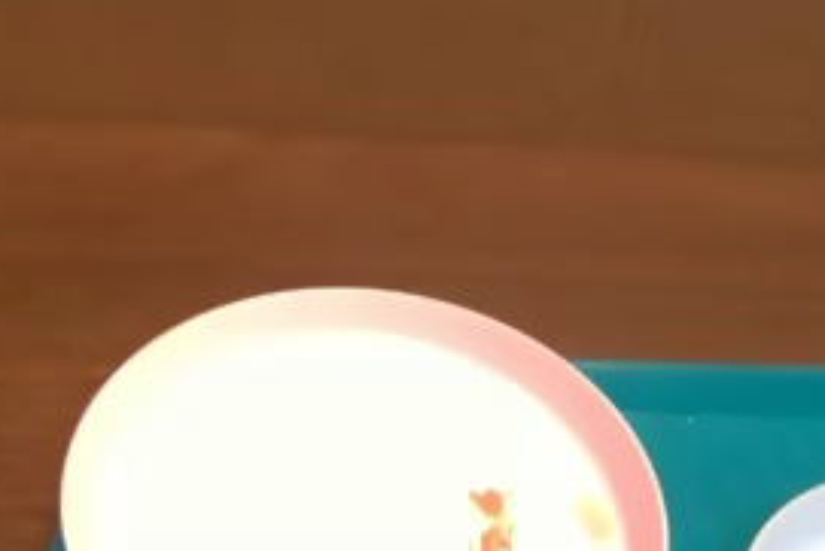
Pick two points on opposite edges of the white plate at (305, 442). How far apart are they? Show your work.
Physical size ~ 18.3 cm
Opposite edges: (62, 523), (665, 523)
Size in pixels = 665 - 62 = 603 px
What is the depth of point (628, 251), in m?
0.506
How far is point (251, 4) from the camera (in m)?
0.585
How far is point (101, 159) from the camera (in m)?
0.566
